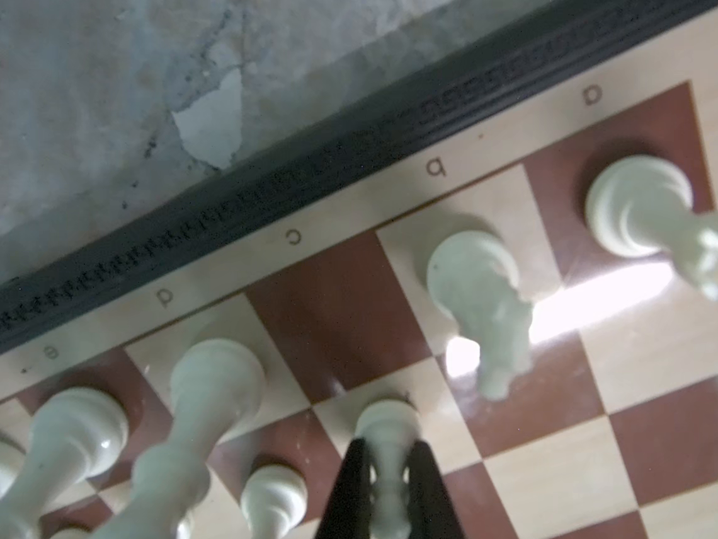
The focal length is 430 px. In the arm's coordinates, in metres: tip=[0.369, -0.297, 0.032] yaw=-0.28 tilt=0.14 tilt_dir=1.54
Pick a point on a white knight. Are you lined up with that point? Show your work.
White knight: pixel (480, 278)
Where the gripper would land: (380, 435)
Error right in the picture ~ 0.017 m
Error up in the picture ~ 0.046 m
Picture right, in the arm's axes = (cos(yaw), sin(yaw)) = (cos(-0.28), sin(-0.28)) = (0.961, -0.276)
Picture up, in the arm's axes = (-sin(yaw), cos(yaw)) = (0.276, 0.961)
Move = error right * picture right + error up * picture up = 0.017 * (0.961, -0.276) + 0.046 * (0.276, 0.961) = (0.029, 0.040) m
Target = tip + move = (0.369, -0.297) + (0.029, 0.040) = (0.398, -0.257) m
Distance to move = sqrt(0.029**2 + 0.040**2) = 0.049 m
Lined up (within 0.02 m)? 0.049 >= 0.02, so no
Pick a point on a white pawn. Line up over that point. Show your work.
White pawn: pixel (387, 420)
Where the gripper would land: (380, 435)
Error right in the picture ~ 0.001 m
Error up in the picture ~ 0.007 m
Picture right, in the arm's axes = (cos(yaw), sin(yaw)) = (cos(-0.28), sin(-0.28)) = (0.961, -0.276)
Picture up, in the arm's axes = (-sin(yaw), cos(yaw)) = (0.276, 0.961)
Move = error right * picture right + error up * picture up = 0.001 * (0.961, -0.276) + 0.007 * (0.276, 0.961) = (0.003, 0.006) m
Target = tip + move = (0.369, -0.297) + (0.003, 0.006) = (0.372, -0.291) m
Distance to move = sqrt(0.003**2 + 0.006**2) = 0.007 m
Lined up before moving (within 0.02 m)? 0.007 < 0.02, so yes
